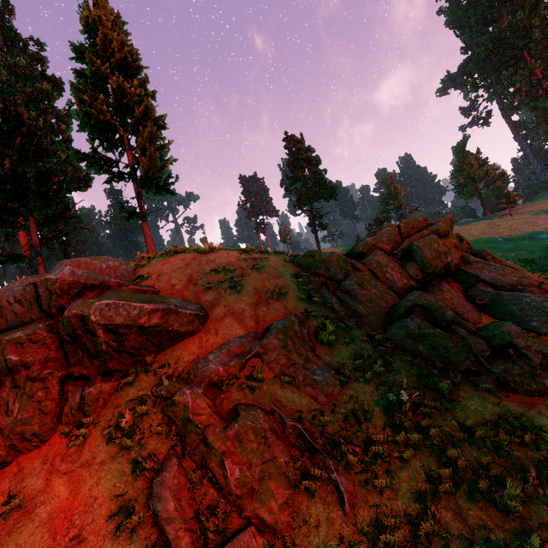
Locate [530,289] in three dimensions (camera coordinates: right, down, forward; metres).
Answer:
(10.05, 0.62, 10.74)

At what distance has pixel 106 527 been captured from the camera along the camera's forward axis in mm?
5000

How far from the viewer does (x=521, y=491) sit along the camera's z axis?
5039 mm

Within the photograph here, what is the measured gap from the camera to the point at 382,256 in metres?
11.8

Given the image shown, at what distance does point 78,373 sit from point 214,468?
401cm

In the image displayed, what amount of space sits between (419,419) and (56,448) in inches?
323

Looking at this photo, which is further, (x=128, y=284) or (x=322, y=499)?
(x=128, y=284)

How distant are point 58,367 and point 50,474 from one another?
217cm

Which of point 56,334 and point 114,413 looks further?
point 56,334

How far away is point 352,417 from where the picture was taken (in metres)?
6.45

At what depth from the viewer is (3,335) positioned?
7.09 meters

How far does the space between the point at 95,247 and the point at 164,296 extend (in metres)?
86.1

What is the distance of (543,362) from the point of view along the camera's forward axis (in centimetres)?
731

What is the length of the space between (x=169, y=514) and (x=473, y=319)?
444 inches

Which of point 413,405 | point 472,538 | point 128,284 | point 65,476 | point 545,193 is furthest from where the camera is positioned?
point 545,193

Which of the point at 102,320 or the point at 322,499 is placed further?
the point at 102,320

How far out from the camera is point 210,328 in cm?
781

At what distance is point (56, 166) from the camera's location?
3023cm

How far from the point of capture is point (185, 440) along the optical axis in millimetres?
5770

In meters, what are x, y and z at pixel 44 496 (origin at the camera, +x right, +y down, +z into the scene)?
(-4.58, 4.44, 5.48)

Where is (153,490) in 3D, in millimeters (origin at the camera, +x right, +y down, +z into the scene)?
(-2283, 4103, 5199)

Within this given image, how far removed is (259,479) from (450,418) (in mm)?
4669

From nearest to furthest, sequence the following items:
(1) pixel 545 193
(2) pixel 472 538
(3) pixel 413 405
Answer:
(2) pixel 472 538, (3) pixel 413 405, (1) pixel 545 193
